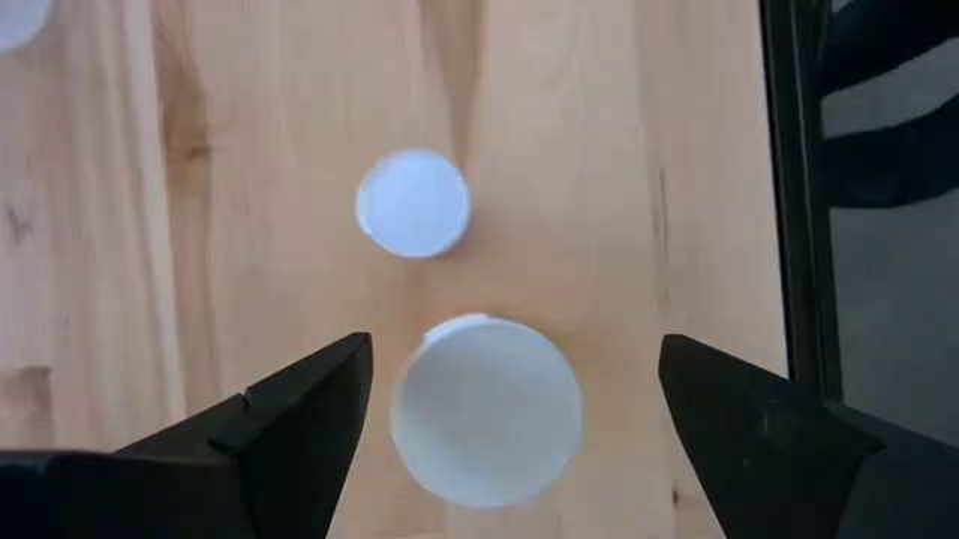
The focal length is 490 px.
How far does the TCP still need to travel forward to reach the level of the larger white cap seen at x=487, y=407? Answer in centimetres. Looks like 0.8 cm.
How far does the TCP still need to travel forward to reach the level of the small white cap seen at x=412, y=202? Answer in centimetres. Looks like 2.4 cm.
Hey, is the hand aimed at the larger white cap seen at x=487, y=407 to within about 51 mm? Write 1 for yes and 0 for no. 1
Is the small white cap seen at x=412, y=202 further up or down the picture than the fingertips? In the picture, the small white cap seen at x=412, y=202 appears further up.
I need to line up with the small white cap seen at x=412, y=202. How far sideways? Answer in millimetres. Estimate: 28 mm to the left.
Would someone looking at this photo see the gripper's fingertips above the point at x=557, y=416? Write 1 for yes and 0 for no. 1.
